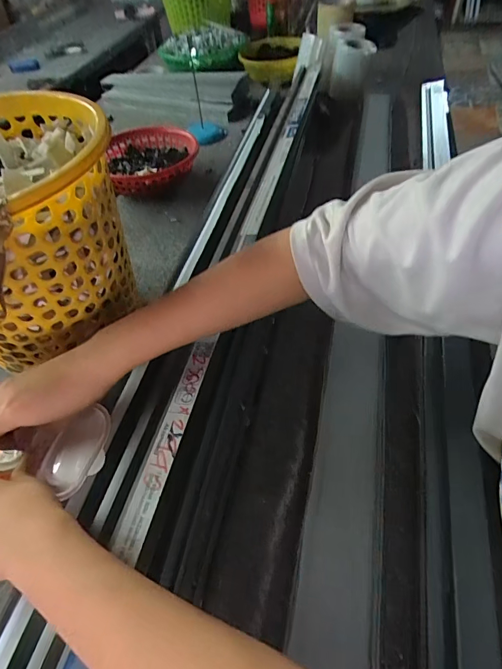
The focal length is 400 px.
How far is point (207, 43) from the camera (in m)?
1.118
